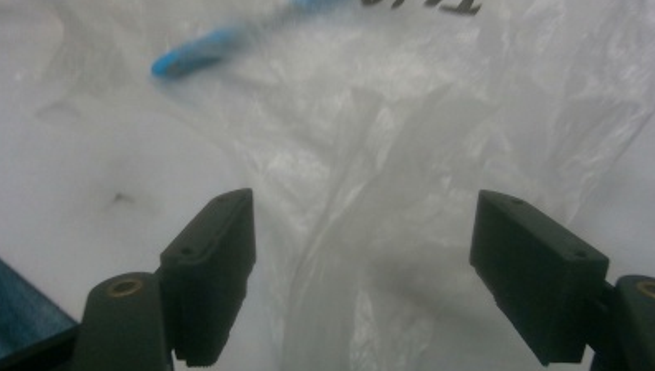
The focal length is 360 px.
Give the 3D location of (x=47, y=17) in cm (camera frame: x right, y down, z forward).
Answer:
(-17.4, -10.4, 22.3)

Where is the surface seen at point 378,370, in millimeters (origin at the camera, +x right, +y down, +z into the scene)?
(18, 65, 125)

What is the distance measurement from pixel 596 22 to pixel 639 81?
0.041 m

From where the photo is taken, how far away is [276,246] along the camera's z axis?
14.9cm

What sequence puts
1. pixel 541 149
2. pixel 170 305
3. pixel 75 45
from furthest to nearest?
pixel 75 45 > pixel 541 149 > pixel 170 305

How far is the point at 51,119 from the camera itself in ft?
0.616

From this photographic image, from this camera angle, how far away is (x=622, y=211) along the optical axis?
0.144 metres

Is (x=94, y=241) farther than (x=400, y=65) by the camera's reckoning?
No

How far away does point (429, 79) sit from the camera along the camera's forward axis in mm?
180

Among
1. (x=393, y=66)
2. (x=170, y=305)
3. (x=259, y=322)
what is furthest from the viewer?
(x=393, y=66)

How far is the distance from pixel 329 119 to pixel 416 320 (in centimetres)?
9.8

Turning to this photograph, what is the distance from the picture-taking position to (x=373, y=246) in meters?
0.145

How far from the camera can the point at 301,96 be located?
0.182 metres

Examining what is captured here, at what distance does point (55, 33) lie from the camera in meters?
0.216

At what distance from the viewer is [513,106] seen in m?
0.168

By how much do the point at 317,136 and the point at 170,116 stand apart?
77 millimetres

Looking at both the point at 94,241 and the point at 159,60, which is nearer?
the point at 94,241

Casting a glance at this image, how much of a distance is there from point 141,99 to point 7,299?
4.19 inches

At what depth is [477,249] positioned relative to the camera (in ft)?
0.315

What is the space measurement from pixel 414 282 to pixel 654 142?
125mm

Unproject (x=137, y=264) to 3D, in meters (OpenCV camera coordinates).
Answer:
(-0.079, 0.033, 0.149)

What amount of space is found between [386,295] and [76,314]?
4.87 inches
